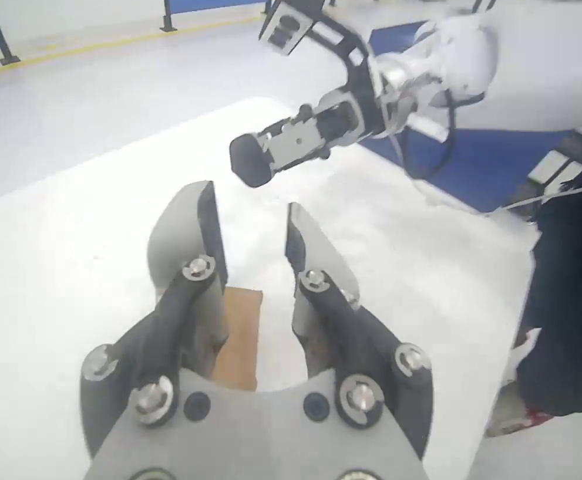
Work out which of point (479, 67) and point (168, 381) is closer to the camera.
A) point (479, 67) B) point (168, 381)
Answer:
B) point (168, 381)
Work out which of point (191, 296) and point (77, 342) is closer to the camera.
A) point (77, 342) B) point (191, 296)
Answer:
B) point (191, 296)
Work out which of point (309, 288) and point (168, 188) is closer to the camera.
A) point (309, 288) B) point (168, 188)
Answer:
A) point (309, 288)
